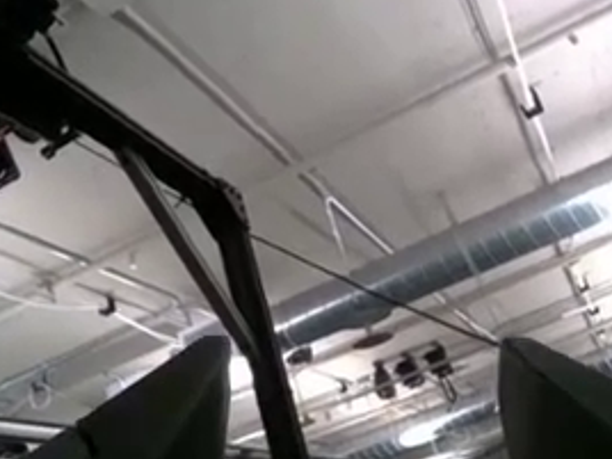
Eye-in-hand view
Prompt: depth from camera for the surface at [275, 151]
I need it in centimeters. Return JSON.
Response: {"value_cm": 324}

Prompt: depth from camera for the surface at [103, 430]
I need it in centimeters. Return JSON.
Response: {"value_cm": 7}

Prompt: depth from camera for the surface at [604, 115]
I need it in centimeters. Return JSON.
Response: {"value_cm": 358}

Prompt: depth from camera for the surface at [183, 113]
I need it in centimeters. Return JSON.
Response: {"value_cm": 290}

